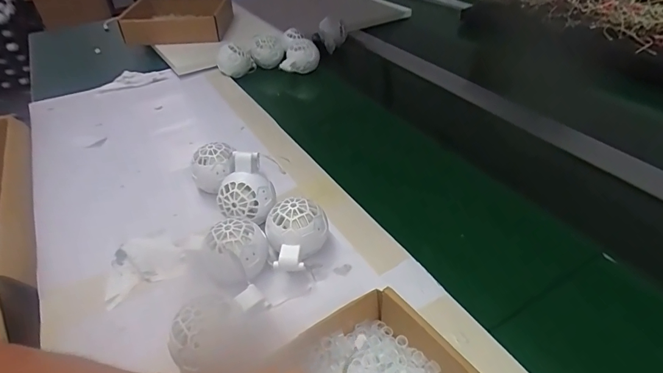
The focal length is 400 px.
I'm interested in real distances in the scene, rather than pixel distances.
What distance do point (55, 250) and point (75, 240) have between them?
39mm

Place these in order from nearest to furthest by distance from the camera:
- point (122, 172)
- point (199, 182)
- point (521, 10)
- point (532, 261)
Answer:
point (199, 182) < point (122, 172) < point (532, 261) < point (521, 10)

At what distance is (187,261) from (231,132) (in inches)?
10.84

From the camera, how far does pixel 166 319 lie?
0.38m

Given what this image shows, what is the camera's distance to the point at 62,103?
0.71 meters

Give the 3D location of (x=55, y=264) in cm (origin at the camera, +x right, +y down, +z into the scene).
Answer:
(-48.5, 13.8, 70.2)

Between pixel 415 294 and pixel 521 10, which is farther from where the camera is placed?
pixel 521 10

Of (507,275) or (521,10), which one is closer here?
(507,275)

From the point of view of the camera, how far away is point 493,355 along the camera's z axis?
325mm

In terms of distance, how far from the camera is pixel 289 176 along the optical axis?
1.729ft

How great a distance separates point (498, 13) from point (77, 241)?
97.8 cm

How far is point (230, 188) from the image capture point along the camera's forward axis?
1.381 feet

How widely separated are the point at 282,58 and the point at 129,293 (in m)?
0.51

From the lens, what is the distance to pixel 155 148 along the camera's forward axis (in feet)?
2.06

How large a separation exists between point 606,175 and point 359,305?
23.58 inches

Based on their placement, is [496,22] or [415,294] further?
[496,22]

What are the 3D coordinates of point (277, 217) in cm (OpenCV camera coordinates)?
(-5.3, 3.1, 39.1)

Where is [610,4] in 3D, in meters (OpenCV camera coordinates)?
(0.579, -0.377, 0.827)

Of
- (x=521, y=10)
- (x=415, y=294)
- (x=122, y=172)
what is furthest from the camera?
(x=521, y=10)

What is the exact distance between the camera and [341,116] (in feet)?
3.45

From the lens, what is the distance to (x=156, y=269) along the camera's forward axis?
0.41 meters

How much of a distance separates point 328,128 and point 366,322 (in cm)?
78.5

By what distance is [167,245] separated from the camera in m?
0.42
